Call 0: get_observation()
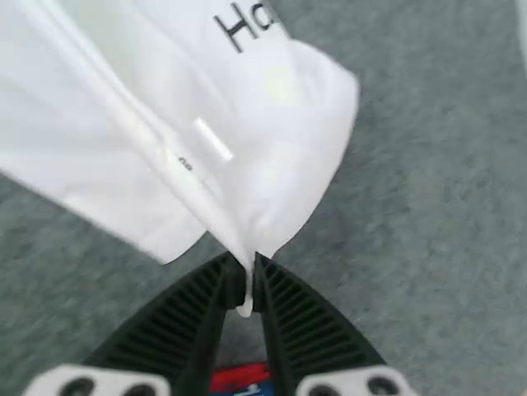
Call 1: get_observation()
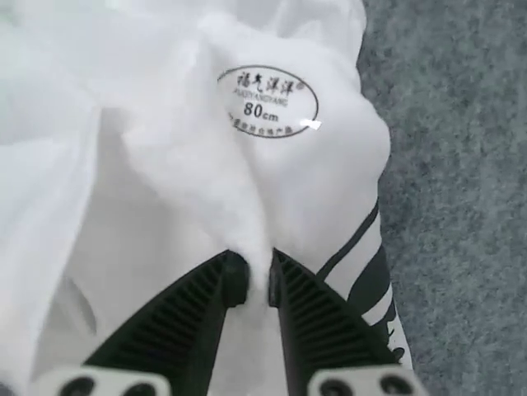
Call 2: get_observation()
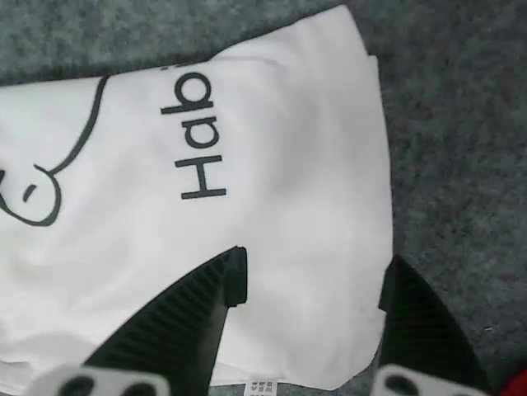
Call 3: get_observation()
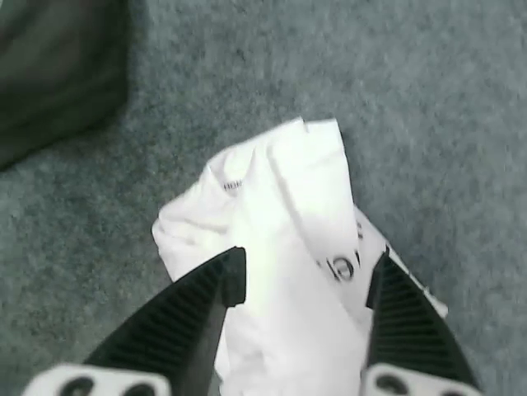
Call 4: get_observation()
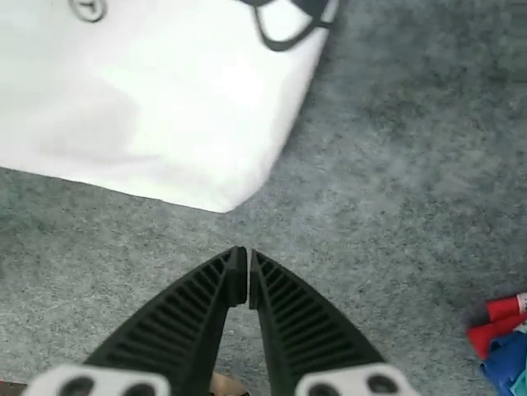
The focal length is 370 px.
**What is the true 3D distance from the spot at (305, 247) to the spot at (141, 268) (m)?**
0.098 m.

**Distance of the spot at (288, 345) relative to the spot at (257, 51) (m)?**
0.110 m.

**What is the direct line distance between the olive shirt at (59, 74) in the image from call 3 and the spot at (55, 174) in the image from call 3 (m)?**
0.055 m.

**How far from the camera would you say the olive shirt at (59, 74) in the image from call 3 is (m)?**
0.178 m.

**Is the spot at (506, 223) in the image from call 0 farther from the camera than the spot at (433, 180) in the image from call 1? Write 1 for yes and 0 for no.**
1

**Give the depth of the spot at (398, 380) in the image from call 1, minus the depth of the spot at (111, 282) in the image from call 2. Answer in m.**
-0.085 m.

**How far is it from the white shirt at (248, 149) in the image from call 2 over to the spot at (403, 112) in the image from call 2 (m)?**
0.061 m.

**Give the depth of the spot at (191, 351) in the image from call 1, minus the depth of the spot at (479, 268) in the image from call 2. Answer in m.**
-0.078 m.

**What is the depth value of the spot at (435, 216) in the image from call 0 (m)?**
0.293 m.

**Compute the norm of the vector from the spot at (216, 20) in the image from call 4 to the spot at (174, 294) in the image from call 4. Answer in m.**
0.104 m.

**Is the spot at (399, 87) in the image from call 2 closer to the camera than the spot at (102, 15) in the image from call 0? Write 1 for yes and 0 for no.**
1

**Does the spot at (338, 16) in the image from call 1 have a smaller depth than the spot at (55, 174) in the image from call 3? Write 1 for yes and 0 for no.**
1

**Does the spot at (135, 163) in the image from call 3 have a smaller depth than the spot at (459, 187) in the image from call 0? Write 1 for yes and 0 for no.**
1

